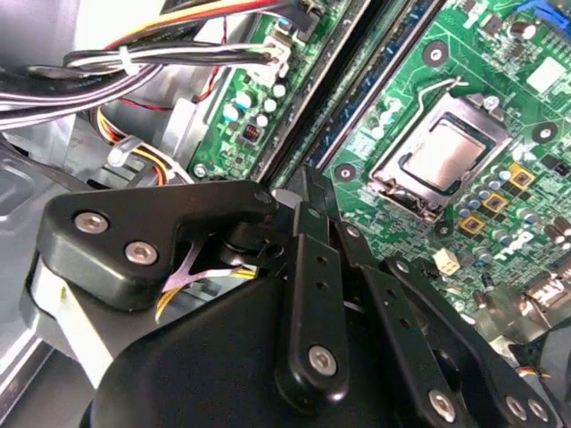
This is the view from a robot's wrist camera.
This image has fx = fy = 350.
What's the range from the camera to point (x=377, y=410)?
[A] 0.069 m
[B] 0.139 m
A
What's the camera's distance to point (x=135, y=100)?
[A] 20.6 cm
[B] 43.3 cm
A
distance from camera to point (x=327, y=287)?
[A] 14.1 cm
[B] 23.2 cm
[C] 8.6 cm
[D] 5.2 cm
C
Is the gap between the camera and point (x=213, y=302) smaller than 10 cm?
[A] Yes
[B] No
A
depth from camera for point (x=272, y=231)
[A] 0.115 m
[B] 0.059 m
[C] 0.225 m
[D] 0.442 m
A
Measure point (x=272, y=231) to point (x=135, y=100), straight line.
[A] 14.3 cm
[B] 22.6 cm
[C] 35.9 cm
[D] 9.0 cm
A
